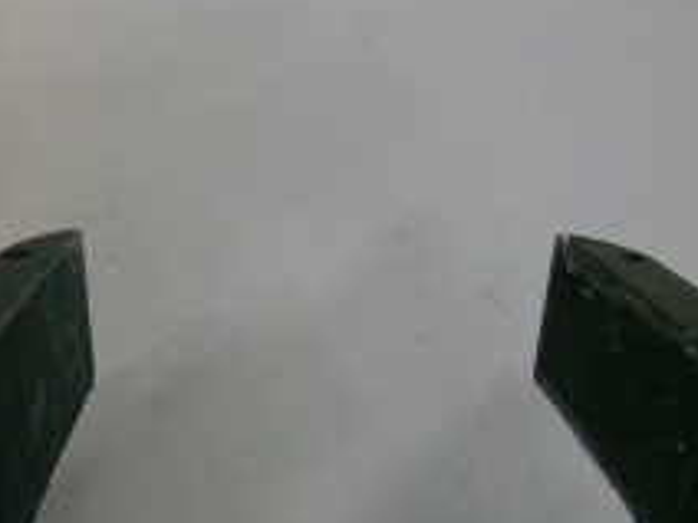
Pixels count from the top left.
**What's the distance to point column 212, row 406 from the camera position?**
roughly 12 cm

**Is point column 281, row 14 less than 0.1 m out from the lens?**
no

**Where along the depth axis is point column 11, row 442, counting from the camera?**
roughly 8 cm

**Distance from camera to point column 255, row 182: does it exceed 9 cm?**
yes

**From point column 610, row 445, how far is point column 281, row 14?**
roughly 12 cm

